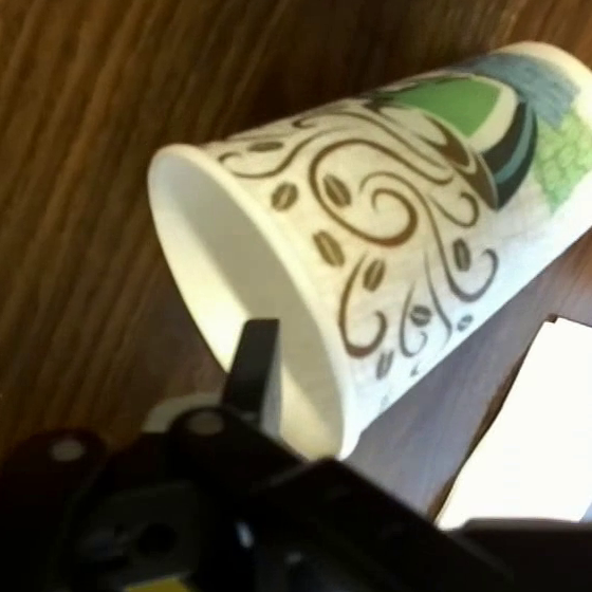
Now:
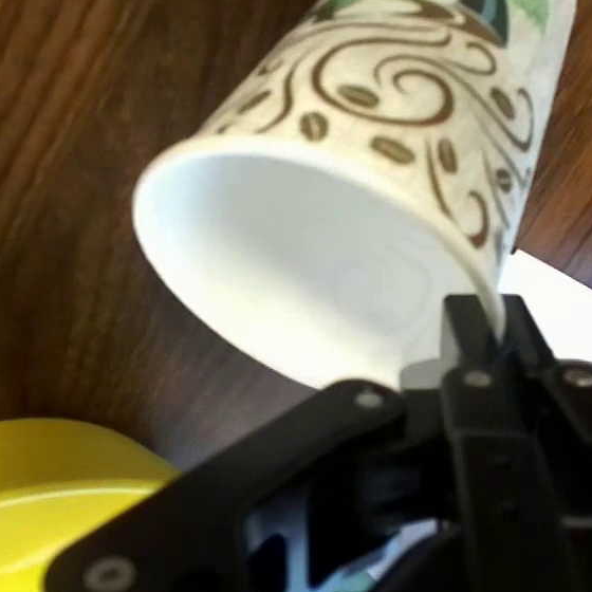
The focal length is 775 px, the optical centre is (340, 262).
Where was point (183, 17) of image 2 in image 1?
hidden
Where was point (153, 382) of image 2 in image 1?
hidden
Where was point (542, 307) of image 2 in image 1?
[584, 363]
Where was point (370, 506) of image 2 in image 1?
on the gripper
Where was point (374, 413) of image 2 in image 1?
on the gripper
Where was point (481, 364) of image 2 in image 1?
on the gripper
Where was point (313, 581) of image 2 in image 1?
on the gripper
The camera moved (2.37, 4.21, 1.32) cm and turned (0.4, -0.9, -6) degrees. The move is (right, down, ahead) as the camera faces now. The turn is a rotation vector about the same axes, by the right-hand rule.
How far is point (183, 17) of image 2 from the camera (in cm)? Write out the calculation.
Match in image 1: hidden, so can't triangulate
Depth by eye ≈ 21.8 cm
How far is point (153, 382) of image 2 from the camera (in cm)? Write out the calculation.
Match in image 1: hidden, so can't triangulate
Depth by eye ≈ 27.8 cm
